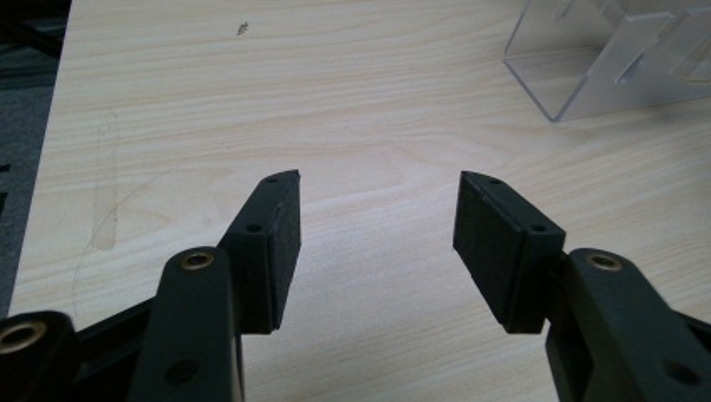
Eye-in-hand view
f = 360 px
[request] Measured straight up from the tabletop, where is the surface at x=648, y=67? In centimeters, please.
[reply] 3.7
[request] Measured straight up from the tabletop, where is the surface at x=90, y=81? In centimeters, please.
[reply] 0.0
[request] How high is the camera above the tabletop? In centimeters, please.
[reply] 15.1
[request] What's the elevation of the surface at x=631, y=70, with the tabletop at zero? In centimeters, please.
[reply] 3.7
